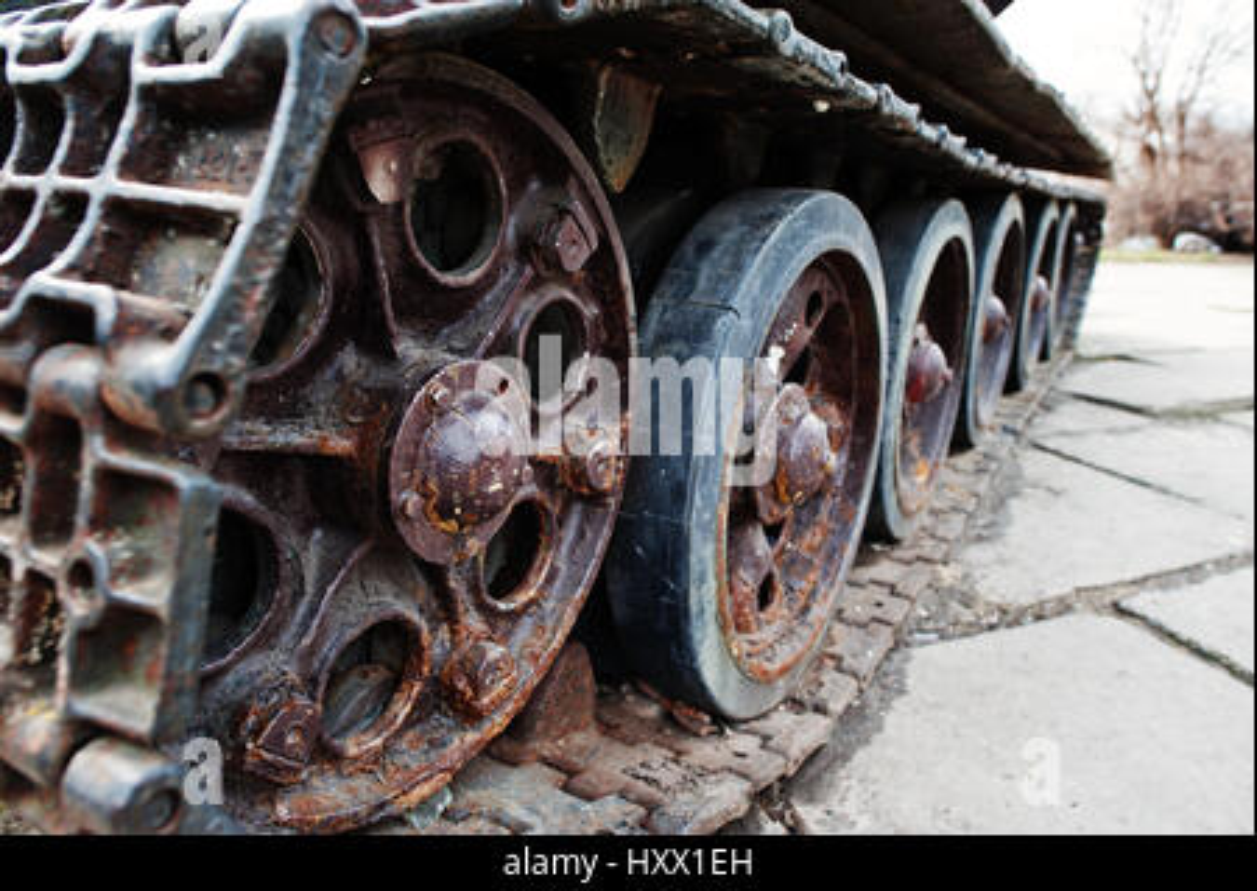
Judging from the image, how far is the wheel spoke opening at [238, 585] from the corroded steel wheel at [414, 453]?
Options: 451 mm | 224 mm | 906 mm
224 mm
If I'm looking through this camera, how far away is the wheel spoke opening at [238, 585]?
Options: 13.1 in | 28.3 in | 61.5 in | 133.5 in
61.5 in
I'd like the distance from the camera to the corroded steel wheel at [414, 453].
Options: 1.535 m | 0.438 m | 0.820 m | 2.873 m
1.535 m
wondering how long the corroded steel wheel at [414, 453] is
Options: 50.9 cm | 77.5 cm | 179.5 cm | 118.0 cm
77.5 cm
